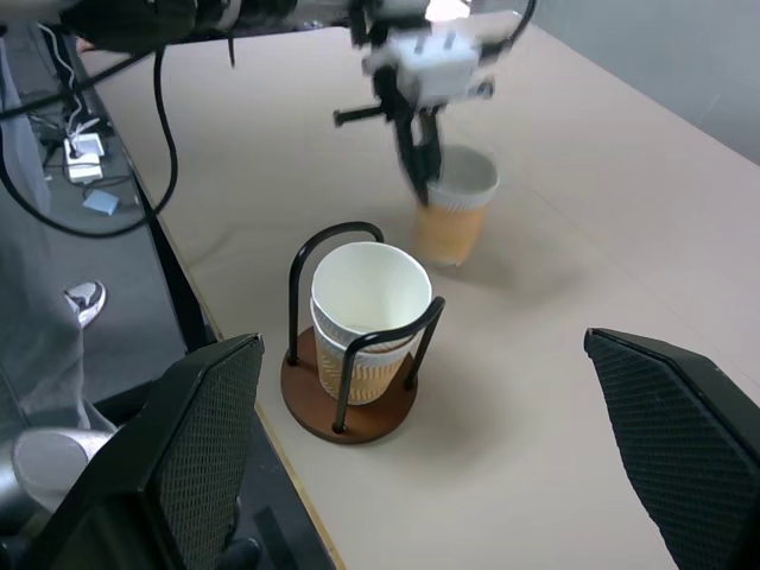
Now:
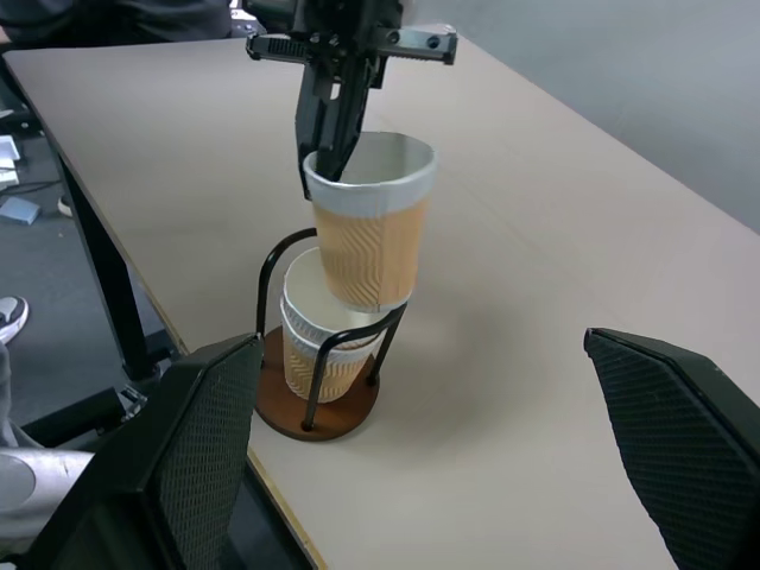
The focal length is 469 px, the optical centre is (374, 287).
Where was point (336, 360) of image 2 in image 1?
[366, 363]
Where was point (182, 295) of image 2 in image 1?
[224, 287]
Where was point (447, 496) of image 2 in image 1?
[484, 514]
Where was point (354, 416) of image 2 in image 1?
[389, 420]
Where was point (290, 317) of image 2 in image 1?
[318, 317]
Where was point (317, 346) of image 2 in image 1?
[344, 347]
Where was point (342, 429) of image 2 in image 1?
[376, 433]
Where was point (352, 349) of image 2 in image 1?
[382, 352]
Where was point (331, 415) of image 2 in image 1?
[365, 418]
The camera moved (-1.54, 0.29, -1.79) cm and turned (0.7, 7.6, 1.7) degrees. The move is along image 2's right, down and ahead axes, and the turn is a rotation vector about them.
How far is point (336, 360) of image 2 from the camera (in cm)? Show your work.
Same point in image 1: (366, 363)
Lens distortion: small
With the camera's turn undone = (366, 363) rotated by (-0.7, -7.6, -1.7) degrees = (306, 371)
Disparity in x = 306 - 336 = -30 px
Pixels from centre = 306 - 374 = -68 px
Depth = (focal length · move right - pixels from centre · move ahead) / disparity = (469 · (-1.54) - (-68) · (-1.79)) / (-30) = (-722.26 - 121.72) / (-30) = -843.98 / (-30) = 28.1 cm
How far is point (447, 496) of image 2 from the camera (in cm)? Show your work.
Same point in image 1: (484, 514)
Lens distortion: small
With the camera's turn undone = (484, 514) rotated by (-0.7, -7.6, -1.7) degrees = (427, 513)
Disparity in x = 427 - 447 = -20 px
Pixels from centre = 427 - 374 = 53 px
Depth = (focal length · move right - pixels from centre · move ahead) / disparity = (469 · (-1.54) - 53 · (-1.79)) / (-20) = (-722.26 - (-94.87)) / (-20) = -627.39 / (-20) = 31.4 cm
